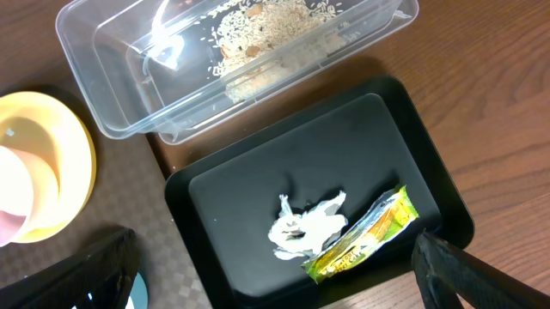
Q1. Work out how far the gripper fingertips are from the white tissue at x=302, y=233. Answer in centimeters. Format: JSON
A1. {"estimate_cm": 21.7}

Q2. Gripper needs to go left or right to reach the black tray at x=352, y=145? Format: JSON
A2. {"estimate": "right"}

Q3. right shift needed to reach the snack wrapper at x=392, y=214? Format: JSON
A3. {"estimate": true}

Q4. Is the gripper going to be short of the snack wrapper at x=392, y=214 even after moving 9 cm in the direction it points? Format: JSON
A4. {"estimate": true}

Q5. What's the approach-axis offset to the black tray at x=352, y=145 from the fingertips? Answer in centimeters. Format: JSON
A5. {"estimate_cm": 21.4}

